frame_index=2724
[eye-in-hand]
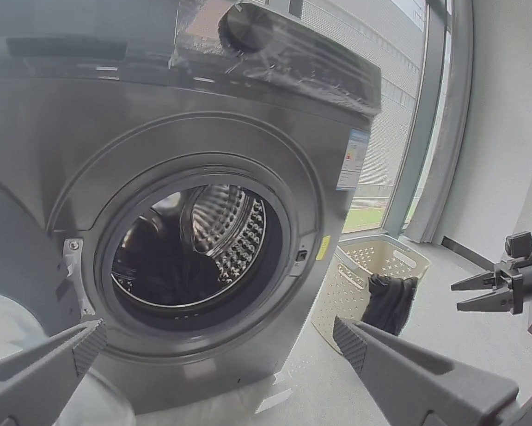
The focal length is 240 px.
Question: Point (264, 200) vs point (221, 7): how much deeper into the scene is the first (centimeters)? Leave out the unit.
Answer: 16.4

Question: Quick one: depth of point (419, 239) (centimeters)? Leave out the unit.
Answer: 198.8

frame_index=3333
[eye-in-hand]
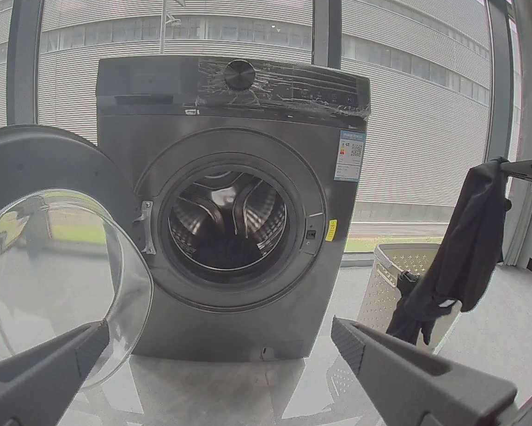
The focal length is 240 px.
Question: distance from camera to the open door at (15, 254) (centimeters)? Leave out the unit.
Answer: 18.3

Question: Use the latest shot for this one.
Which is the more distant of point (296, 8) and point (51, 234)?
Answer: point (296, 8)

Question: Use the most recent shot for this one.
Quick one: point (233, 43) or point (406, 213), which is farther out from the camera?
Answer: point (406, 213)

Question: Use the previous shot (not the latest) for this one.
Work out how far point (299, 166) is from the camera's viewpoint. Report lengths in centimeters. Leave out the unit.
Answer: 36.6

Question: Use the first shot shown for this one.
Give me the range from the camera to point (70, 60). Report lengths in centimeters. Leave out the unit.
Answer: 15.1

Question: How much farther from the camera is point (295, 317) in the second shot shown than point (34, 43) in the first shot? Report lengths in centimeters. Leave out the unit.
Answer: 54.3

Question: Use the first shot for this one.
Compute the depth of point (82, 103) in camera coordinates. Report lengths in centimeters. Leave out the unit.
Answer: 17.5

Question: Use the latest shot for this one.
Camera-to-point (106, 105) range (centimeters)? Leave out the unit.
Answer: 38.2

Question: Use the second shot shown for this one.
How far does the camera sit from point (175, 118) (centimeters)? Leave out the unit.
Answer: 42.5

